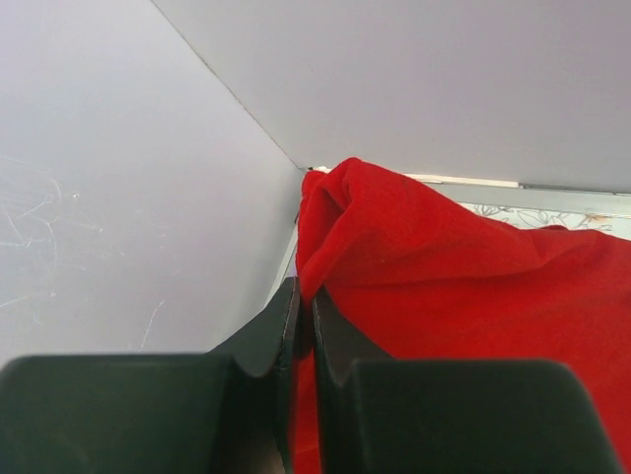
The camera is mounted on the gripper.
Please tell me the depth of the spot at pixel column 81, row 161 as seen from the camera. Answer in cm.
Roughly 28.0 centimetres.
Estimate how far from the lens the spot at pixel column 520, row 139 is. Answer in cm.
Its depth is about 31.5 centimetres.
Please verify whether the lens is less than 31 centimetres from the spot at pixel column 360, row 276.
Yes
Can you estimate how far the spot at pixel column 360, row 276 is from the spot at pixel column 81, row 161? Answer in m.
They're about 0.229 metres apart.
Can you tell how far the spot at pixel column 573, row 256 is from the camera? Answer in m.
Approximately 0.237 metres.
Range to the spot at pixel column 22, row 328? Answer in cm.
26.1 centimetres or so.
